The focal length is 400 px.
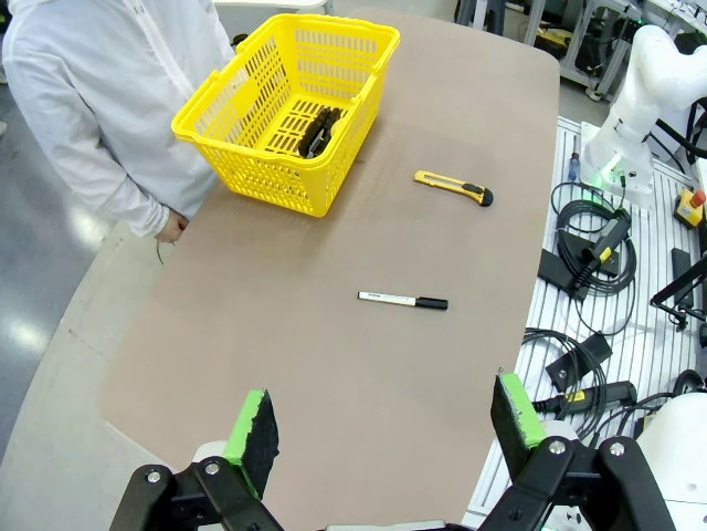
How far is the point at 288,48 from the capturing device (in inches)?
27.36

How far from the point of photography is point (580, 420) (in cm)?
61.1

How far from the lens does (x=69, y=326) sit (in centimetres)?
154.3

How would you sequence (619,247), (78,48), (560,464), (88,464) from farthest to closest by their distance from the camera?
(88,464) > (619,247) > (78,48) > (560,464)

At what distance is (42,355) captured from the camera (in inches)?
58.51

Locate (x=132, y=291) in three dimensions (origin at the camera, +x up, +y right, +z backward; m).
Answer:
(-0.098, -0.973, -1.602)

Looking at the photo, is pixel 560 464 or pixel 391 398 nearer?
pixel 560 464

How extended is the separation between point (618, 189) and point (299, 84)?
2.594 ft

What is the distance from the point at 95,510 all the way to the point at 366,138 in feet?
5.63

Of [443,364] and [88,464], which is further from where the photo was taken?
[88,464]

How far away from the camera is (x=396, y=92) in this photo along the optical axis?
799 millimetres

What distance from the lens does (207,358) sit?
1.881 ft

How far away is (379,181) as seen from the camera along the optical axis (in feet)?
2.28

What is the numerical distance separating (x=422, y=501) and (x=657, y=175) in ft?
3.42

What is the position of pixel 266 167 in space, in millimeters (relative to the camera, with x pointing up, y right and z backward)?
(143, -118, -543)

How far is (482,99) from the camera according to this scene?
78.6cm

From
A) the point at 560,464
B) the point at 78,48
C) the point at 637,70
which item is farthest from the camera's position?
the point at 637,70

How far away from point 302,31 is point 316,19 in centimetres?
4.0

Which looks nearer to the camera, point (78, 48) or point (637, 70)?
point (78, 48)

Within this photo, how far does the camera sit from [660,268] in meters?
0.76

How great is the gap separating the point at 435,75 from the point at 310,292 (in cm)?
57.8

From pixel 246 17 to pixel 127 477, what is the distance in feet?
8.18

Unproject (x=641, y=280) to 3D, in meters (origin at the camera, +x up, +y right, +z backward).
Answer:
(-0.025, 0.664, -0.746)
